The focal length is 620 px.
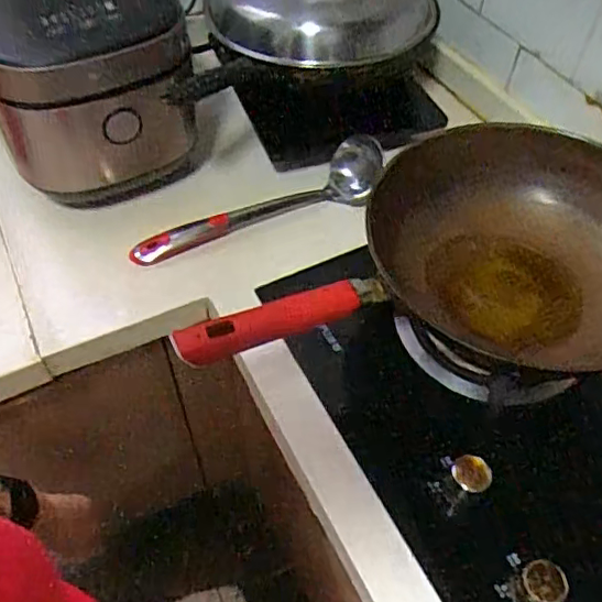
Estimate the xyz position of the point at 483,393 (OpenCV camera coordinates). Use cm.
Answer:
(20.6, 10.4, 71.0)

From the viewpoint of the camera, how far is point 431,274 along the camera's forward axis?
0.794 m

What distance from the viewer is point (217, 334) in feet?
1.785

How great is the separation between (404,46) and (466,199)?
1.331ft

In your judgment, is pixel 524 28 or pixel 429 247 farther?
pixel 524 28

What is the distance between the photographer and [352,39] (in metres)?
0.940

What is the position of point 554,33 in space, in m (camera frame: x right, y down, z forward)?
(0.428, -0.453, 1.053)

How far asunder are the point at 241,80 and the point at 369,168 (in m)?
0.297

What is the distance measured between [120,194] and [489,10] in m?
0.630

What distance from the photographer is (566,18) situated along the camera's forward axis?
1028 mm

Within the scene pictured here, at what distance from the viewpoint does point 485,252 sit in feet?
2.538

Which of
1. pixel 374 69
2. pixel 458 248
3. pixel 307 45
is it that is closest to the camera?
pixel 458 248

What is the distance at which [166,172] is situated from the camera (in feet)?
2.671

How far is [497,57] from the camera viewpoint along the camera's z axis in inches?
42.96

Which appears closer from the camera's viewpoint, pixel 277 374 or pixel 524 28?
pixel 277 374

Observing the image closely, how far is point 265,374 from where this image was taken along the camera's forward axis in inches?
27.39

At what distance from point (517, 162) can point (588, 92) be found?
20.9cm

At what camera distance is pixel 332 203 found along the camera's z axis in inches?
34.78

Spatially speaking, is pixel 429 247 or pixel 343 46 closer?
pixel 429 247

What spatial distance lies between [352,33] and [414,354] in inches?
20.02

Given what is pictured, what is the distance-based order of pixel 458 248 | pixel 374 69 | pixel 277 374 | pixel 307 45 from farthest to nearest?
pixel 374 69
pixel 307 45
pixel 458 248
pixel 277 374

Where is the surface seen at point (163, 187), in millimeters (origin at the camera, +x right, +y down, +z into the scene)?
(-192, -158, 859)

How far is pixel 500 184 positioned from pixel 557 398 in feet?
0.843
